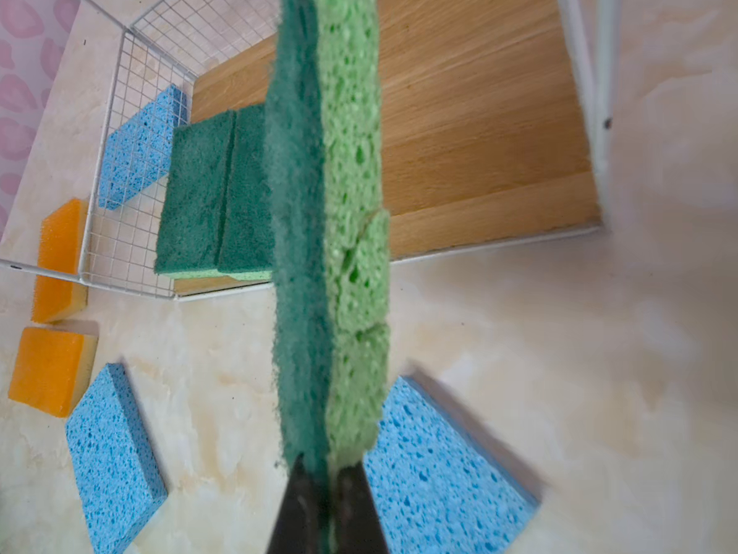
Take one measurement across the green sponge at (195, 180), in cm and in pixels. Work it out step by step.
True size ≈ 11.7 cm
Opposite edges: (186, 277), (201, 121)
Size in pixels = √((201 − 186)² + (277 − 121)²) = 157 px
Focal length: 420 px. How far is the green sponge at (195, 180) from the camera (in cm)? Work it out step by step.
Distance = focal length × true size / size in pixels = 420 × 11.7 / 157 = 31.3 cm
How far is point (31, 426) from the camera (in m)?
0.429
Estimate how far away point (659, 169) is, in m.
0.184
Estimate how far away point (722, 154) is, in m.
0.174
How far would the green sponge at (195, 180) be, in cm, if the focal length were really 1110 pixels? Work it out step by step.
Distance = focal length × true size / size in pixels = 1110 × 11.7 / 157 = 82.7 cm
